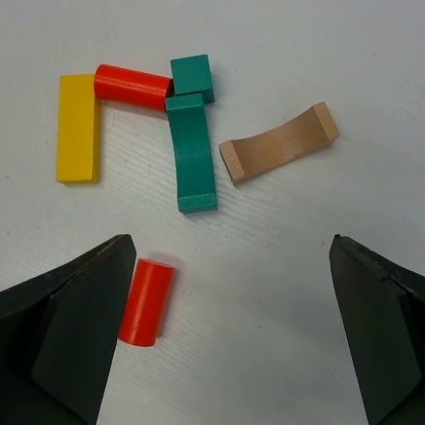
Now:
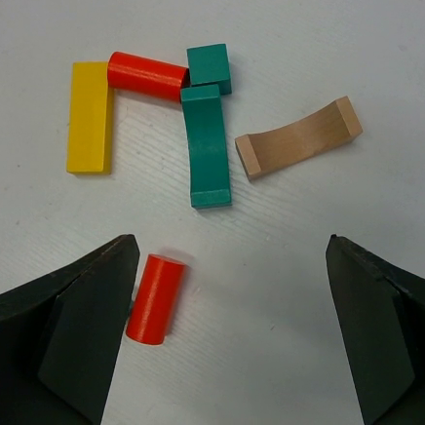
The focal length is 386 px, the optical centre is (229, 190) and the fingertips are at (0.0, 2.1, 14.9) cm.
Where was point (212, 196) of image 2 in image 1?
[198, 200]
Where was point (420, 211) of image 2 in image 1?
[398, 209]
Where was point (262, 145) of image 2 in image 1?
[245, 150]
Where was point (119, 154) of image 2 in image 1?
[107, 163]
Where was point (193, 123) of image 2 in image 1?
[178, 131]
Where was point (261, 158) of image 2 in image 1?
[245, 163]
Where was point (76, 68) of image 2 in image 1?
[63, 81]
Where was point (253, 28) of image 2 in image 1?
[234, 39]
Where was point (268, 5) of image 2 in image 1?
[247, 17]
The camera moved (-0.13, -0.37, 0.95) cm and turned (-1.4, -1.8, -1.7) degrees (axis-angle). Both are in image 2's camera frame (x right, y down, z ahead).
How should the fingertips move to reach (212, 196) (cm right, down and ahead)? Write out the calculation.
Match in image 1: (198, 200)
Lens distortion: small
Corrected for the turn = (198, 200) rotated by (1.4, 1.8, 1.7) degrees = (210, 190)
Shift in y = 190 − 196 = -6 px, too small to triangulate
Depth ≈ 23.2 cm
Right of the camera = (x − centre x) × depth / focal length = (212 − 229) × 23.2 / 386 = -1.0 cm
Down from the camera = (y − centre y) × depth / focal length = (196 − 190) × 23.2 / 386 = 0.4 cm
Offset = (right, down, depth) − fingertips = (-1.0, 0.4, 23.2) − (0.0, 2.1, 14.9) = (-1.0, -1.7, 8.3) cm
Between the fingers? no
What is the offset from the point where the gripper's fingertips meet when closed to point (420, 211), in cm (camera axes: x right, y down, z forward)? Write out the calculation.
Match in image 1: (398, 209)
Lens distortion: small
Corrected for the turn = (398, 209) rotated by (1.4, 1.8, 1.7) degrees = (412, 205)
Shift in x = 412 − 420 = -8 px, too small to triangulate
Depth ≈ 24.7 cm
Right of the camera ≈ 12.4 cm
Down from the camera ≈ 1.3 cm
Offset = (right, down, depth) − fingertips = (12.4, 1.3, 24.7) − (0.0, 2.1, 14.9) = (12.4, -0.8, 9.8) cm
Between the fingers? no
